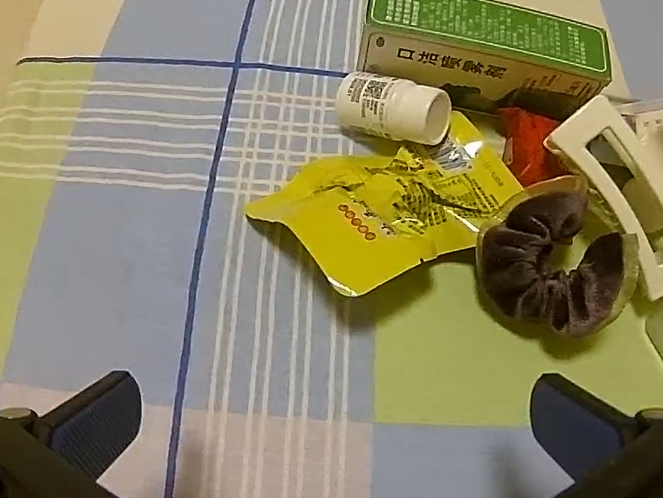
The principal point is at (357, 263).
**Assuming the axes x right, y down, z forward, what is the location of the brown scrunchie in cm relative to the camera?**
(8.8, 2.5, 20.9)

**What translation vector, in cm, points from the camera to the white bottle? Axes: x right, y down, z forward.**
(1.8, -5.6, 25.7)

